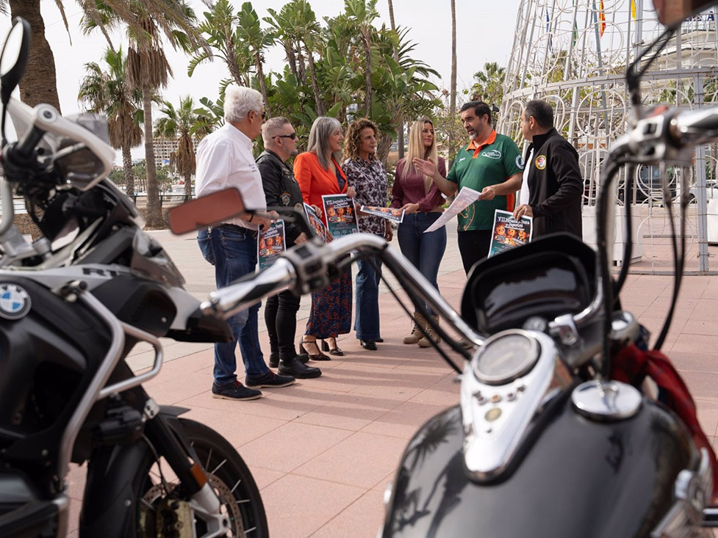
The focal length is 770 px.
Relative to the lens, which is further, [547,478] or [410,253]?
[410,253]

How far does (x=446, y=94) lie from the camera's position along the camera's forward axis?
34.3 meters

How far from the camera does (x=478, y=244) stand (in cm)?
615

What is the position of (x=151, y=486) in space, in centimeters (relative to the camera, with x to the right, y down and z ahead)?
(-54, 57, 201)

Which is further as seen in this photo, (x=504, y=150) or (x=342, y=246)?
(x=504, y=150)

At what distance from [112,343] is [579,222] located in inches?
175

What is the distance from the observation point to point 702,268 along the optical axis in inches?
382

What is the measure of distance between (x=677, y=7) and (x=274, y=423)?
11.7 feet

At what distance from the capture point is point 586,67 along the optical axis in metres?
11.6

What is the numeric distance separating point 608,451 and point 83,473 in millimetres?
3172

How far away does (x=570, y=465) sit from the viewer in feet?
3.55

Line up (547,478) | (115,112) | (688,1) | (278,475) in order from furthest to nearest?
(115,112)
(278,475)
(688,1)
(547,478)

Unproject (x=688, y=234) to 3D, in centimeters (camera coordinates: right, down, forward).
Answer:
(572, -60, 1317)

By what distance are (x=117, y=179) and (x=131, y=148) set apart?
142 feet

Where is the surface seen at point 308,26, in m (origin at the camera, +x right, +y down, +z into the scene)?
(-1.55, -7.43, 23.54)

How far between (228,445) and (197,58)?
22989mm

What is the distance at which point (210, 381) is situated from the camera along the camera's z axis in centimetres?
543

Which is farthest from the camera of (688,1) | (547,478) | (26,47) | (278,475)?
(278,475)

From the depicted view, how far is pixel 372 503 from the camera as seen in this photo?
329 centimetres

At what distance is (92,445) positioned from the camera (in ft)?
6.17

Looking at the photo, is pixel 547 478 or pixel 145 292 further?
pixel 145 292

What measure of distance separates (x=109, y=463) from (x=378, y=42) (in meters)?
24.4

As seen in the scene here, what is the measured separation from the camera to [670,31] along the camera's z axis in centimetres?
131
